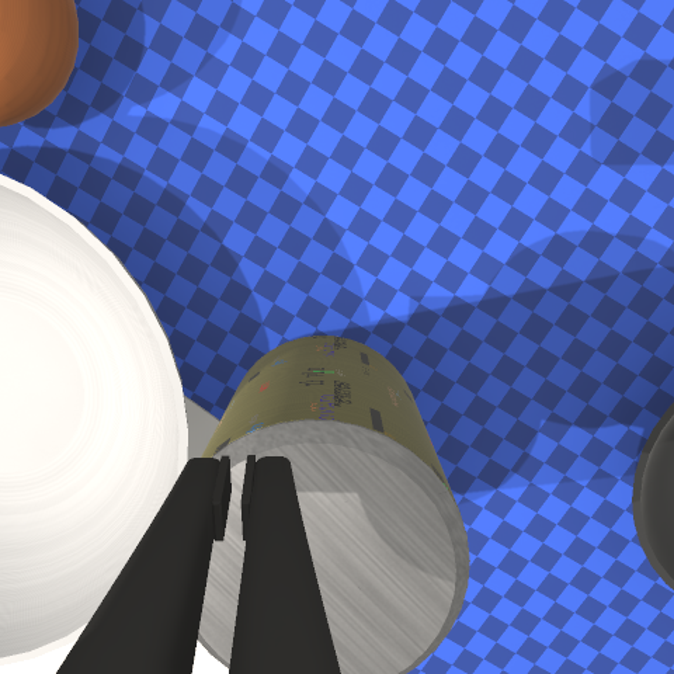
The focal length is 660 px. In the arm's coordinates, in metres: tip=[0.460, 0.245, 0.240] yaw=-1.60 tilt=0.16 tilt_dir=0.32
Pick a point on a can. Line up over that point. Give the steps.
Can: pixel (347, 503)
Spot straight below the gripper: (289, 329)
Offset right in the picture ≈ 0.021 m
Offset up in the picture ≈ -0.019 m
Picture right, in the arm's axes = (cos(yaw), sin(yaw)) = (cos(-1.60), sin(-1.60)) = (-0.029, -1.000)
Picture up, in the arm's axes = (-sin(yaw), cos(yaw)) = (1.000, -0.029)
Move = offset right * picture right + offset up * picture up = 0.021 * (-0.029, -1.000) + (-0.019) * (1.000, -0.029) = (-0.020, -0.020) m
Target = tip + move = (0.460, 0.245) + (-0.020, -0.020) = (0.440, 0.225) m
Distance to move = sqrt((-0.020)^2 + (-0.020)^2) = 0.028 m
Already lined up (within 0.02 m)? 0.028 >= 0.02, so no
